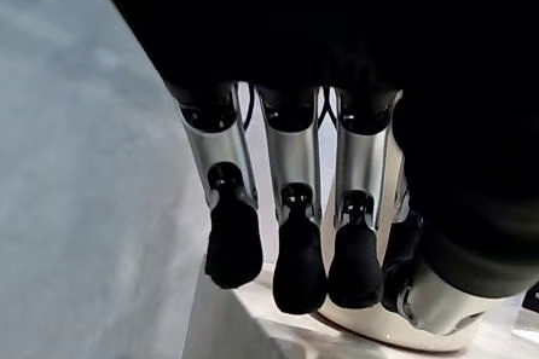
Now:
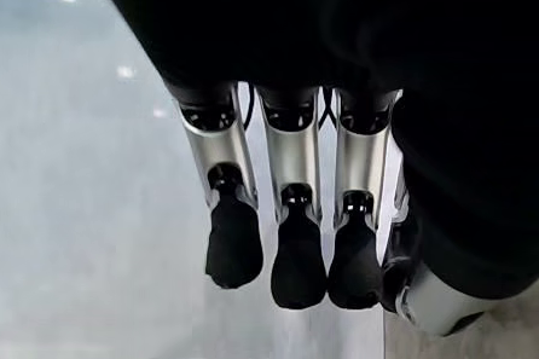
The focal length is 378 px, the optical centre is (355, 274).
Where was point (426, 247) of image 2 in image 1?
on the gripper
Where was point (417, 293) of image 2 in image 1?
on the gripper
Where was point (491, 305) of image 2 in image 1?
on the gripper
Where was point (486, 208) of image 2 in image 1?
on the gripper
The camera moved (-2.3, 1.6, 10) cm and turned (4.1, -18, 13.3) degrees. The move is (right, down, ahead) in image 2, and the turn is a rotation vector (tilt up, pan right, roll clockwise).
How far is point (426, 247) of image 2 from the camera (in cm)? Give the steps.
Match in image 1: it moves with the camera, so can't triangulate
Depth ≈ 8.0 cm
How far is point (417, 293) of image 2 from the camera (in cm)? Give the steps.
Match in image 1: it moves with the camera, so can't triangulate
Depth ≈ 9.7 cm
